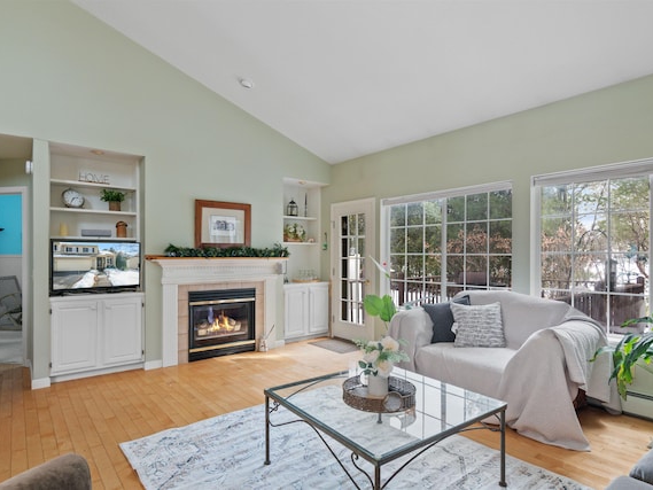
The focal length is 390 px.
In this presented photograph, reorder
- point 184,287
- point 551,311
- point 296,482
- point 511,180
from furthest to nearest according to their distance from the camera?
point 184,287, point 511,180, point 551,311, point 296,482

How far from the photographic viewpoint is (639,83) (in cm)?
300

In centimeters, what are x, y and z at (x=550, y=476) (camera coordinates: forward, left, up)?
(216, -124, -128)

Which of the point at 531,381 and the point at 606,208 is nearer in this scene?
the point at 531,381

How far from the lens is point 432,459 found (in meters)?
2.36

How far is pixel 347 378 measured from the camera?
258 centimetres

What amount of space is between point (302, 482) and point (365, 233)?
11.9 ft

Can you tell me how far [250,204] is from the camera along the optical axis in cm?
515

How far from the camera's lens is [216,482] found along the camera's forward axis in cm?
214

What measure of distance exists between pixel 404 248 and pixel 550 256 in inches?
68.4

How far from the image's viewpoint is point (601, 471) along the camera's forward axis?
7.35 ft

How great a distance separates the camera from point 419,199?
4.70 m

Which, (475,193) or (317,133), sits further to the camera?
(317,133)

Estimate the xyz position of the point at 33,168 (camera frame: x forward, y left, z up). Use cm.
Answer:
(371, 277, 73)

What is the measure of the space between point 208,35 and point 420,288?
3.58 metres

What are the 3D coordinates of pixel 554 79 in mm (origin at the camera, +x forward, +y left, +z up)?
(3225, -1880, 1361)

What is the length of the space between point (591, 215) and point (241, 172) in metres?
3.86

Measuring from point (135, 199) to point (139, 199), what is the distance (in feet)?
0.35

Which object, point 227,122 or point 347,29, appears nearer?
point 347,29

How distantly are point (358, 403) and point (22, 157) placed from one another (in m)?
4.79

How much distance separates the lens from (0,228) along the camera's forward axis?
21.0 feet

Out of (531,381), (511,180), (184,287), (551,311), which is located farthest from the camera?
(184,287)

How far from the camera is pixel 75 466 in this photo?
1210 millimetres
